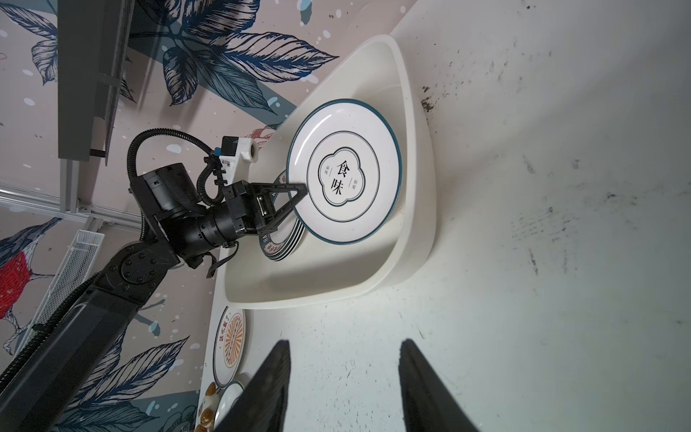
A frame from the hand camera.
Find the distance between the spot at (221, 155) and the camera.
A: 36.6 centimetres B: 17.5 centimetres
-> A
What distance is the spot at (392, 234) from the camera at?
A: 4.4 centimetres B: 16.5 centimetres C: 32.0 centimetres D: 8.5 centimetres
-> C
please estimate depth for the spot at (274, 399)
A: 7.3 centimetres B: 4.3 centimetres
-> A
Identify whichever of the spot at (218, 384) and the spot at (550, 268) lies farther from the camera.
A: the spot at (218, 384) B: the spot at (550, 268)
-> A
Could you estimate how far the spot at (231, 219) is from the camera?
A: 21.5 centimetres B: 53.4 centimetres C: 33.9 centimetres D: 84.2 centimetres
-> C
Find the depth of the spot at (465, 70).
A: 49.3 centimetres B: 30.9 centimetres
-> B
